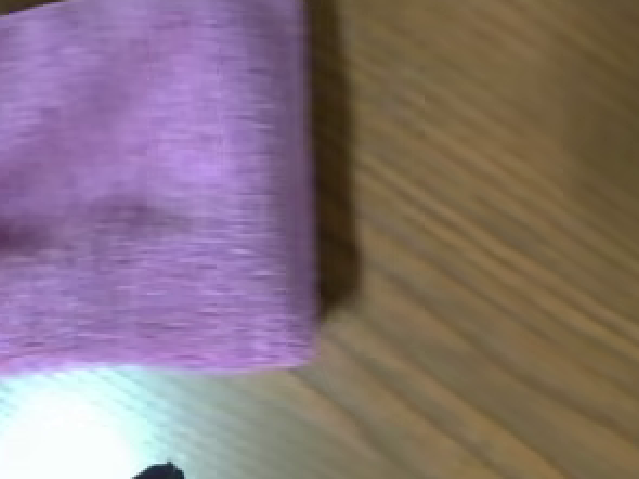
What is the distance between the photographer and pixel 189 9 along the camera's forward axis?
201mm

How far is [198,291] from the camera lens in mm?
203

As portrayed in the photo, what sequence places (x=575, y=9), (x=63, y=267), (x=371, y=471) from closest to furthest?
1. (x=63, y=267)
2. (x=575, y=9)
3. (x=371, y=471)

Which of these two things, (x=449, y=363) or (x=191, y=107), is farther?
(x=449, y=363)

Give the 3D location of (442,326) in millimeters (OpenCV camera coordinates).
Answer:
(44, 31, 246)

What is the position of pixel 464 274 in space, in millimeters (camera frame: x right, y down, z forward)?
(51, 12, 243)

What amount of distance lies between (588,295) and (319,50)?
12.6cm

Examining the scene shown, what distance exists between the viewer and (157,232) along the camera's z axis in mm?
203

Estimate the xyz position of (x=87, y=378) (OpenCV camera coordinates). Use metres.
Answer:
(-0.080, 0.049, 0.258)

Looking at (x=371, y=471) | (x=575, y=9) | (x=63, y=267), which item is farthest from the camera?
(x=371, y=471)

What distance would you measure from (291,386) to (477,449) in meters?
0.072

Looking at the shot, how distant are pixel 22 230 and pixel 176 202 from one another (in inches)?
1.82

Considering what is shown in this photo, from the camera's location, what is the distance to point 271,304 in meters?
0.208

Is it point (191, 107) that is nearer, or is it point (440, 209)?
point (191, 107)

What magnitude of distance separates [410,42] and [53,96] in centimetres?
11.0

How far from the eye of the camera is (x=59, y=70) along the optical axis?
206 millimetres

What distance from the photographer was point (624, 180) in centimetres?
23.4

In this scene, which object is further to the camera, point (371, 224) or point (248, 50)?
point (371, 224)

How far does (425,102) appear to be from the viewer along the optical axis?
237 mm

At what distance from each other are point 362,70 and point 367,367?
0.337ft

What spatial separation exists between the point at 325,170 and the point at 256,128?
0.044 m

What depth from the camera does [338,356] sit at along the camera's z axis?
0.250 metres

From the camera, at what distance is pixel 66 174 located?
216mm
